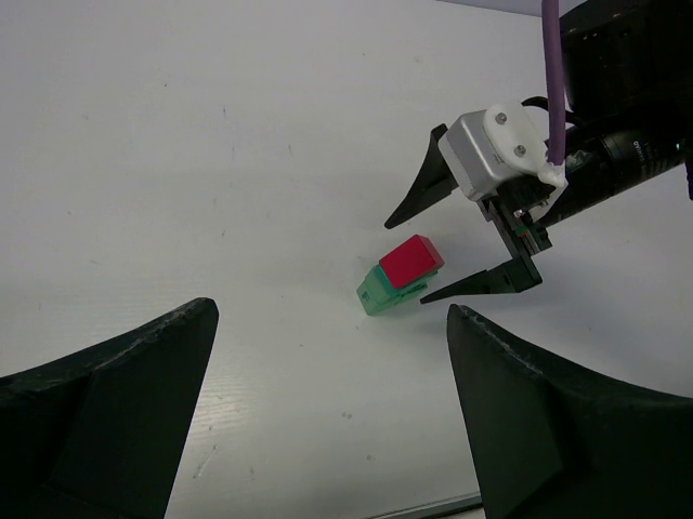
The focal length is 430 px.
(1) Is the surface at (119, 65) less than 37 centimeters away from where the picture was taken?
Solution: no
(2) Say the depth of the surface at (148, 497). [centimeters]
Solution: 10.2 centimeters
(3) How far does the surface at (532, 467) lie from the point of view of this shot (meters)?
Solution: 0.081 meters
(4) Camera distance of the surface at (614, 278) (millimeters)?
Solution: 536 millimeters
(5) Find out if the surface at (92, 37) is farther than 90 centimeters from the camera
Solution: no
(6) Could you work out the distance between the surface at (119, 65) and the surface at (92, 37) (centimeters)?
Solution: 5.0 centimeters
